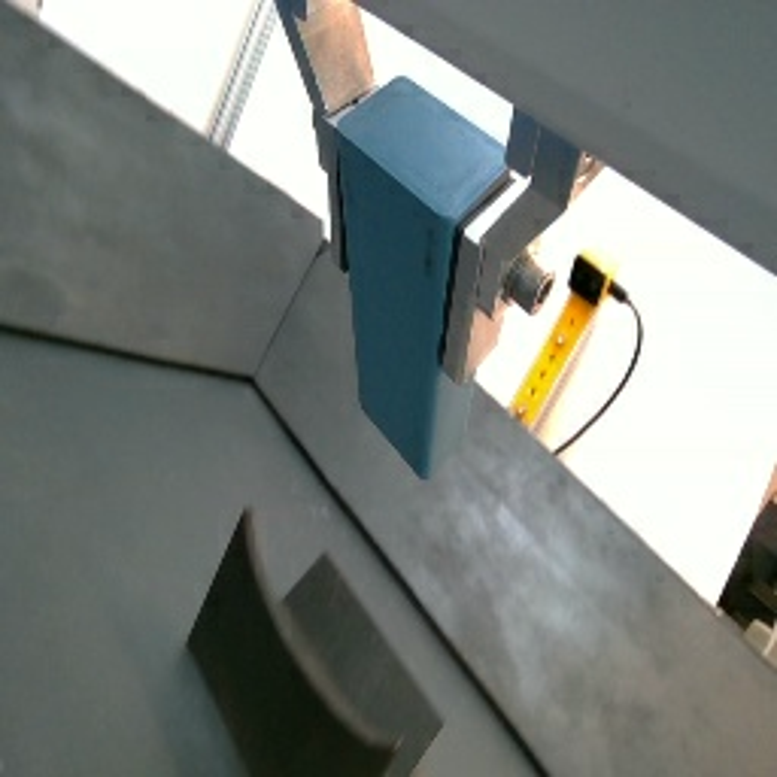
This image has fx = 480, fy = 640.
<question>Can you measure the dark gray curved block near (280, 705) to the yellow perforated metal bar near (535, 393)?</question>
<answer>0.455 m</answer>
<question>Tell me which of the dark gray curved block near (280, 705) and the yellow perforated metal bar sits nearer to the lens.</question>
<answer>the dark gray curved block</answer>
